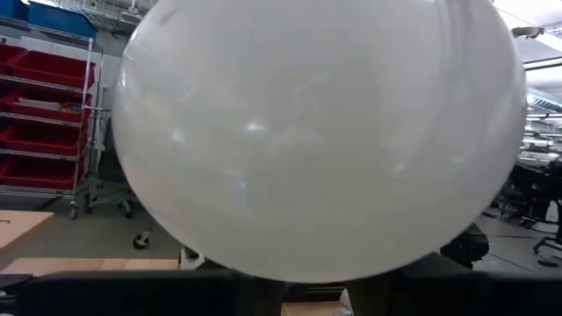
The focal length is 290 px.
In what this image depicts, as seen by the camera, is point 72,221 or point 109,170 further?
point 109,170

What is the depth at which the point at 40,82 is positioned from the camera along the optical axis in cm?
247.4

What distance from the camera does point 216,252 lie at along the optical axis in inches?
2.31

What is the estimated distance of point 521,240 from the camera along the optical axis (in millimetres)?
4412

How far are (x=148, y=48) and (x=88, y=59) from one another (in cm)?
344.3

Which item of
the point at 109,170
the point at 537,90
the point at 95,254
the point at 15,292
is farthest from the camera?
the point at 537,90

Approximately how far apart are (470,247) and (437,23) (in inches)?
32.42

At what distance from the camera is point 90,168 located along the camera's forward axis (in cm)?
295.1

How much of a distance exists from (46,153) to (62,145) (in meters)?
0.137

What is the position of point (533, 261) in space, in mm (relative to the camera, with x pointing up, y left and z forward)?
(-1277, -3180, 3577)

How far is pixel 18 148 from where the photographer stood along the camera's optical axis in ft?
8.085

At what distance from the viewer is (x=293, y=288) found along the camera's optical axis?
56.2 centimetres

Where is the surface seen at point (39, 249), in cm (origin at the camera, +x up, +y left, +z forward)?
(-63.5, 173.3, 200.7)

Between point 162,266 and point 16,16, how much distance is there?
309.8 cm

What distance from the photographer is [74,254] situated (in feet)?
6.634

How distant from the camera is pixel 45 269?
51.7 centimetres

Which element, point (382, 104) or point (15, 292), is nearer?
point (382, 104)
